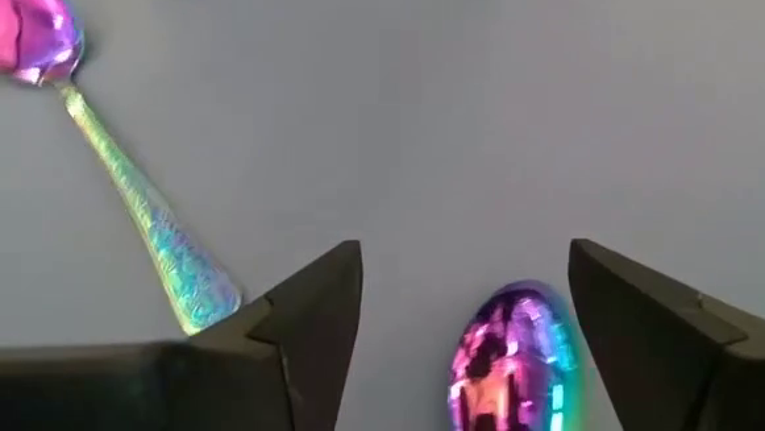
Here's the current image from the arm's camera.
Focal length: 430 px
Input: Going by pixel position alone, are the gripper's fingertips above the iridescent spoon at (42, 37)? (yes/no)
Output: no
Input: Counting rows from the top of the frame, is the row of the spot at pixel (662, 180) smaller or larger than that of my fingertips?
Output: smaller
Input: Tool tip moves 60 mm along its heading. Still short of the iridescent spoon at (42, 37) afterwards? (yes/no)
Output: yes
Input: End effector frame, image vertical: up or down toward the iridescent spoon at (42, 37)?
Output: up
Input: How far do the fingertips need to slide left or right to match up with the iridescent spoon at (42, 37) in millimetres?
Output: left 173 mm
